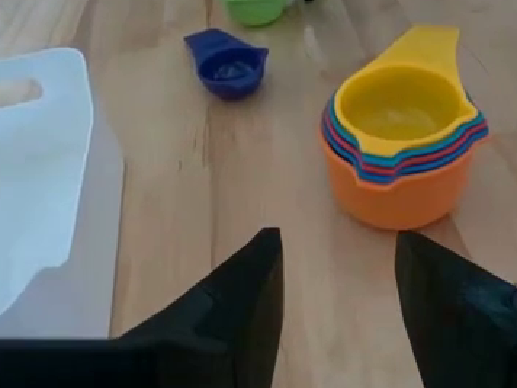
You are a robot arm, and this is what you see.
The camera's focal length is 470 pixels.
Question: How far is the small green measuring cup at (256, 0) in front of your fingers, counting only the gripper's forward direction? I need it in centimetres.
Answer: Approx. 34.9 cm

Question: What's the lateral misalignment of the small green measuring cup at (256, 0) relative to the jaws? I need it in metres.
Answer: Left: 0.057 m

